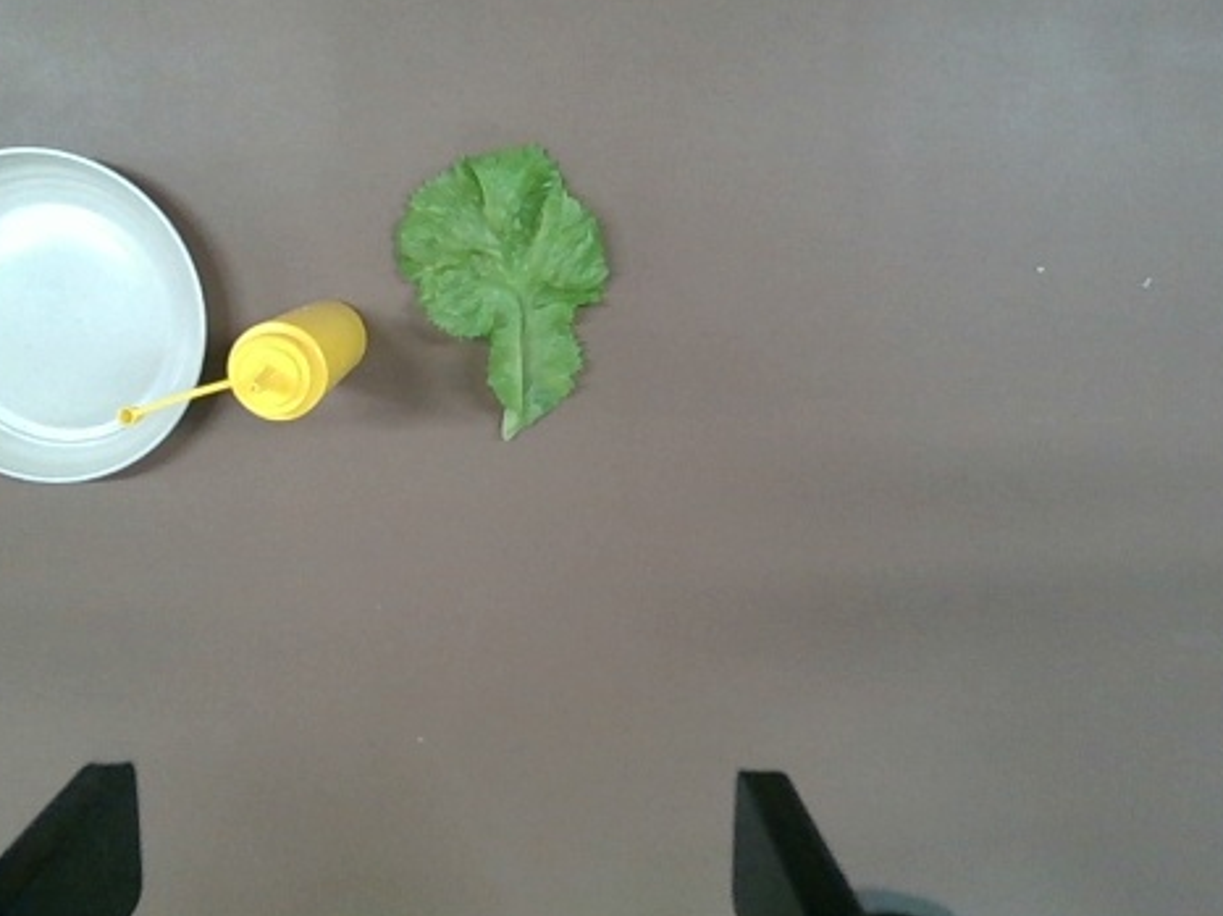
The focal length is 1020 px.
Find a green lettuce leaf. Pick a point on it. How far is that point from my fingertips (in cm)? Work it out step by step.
Where the fingertips would meet: at (446, 794), depth ≈ 16.4 cm
Green lettuce leaf: at (497, 248), depth ≈ 59.5 cm
Forward = object depth − fingertip depth = 59.5 − 16.4 = 43.1 cm
Right of the fingertips ≈ 0.2 cm
Down from the fingertips ≈ -16.3 cm
Distance = √(forward² + right² + down²) = √(43.1² + 0.2² + (-16.3)²) = 46.1 cm
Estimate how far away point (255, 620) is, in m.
0.66
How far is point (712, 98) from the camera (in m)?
0.59
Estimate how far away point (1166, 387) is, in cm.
61.9
